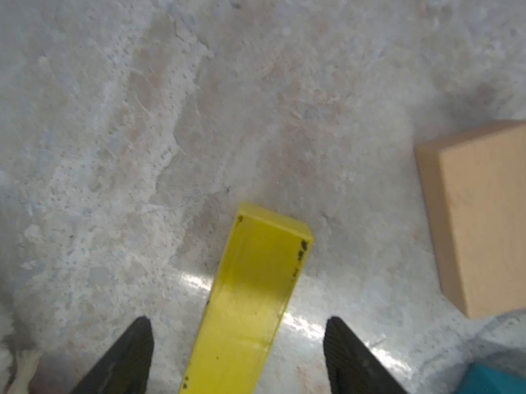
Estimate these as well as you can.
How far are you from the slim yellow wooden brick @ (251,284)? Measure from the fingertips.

0.014 metres

